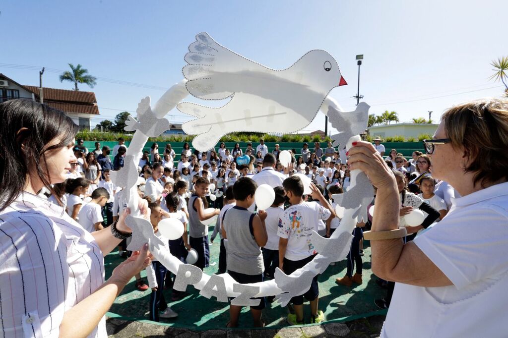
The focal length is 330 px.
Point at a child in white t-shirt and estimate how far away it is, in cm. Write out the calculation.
Location: (301, 241)
Opposite edges: (297, 176), (302, 322)
Size in pixels = sqrt((302 - 297)^2 + (322 - 176)^2) = 146 px
Real size ≈ 130.0 cm
Distance = focal length * real size / size in pixels = 330 * 130.0 / 146 = 293.8 cm
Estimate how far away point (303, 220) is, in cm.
282.4
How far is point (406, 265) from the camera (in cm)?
112.7
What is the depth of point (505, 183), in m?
1.085
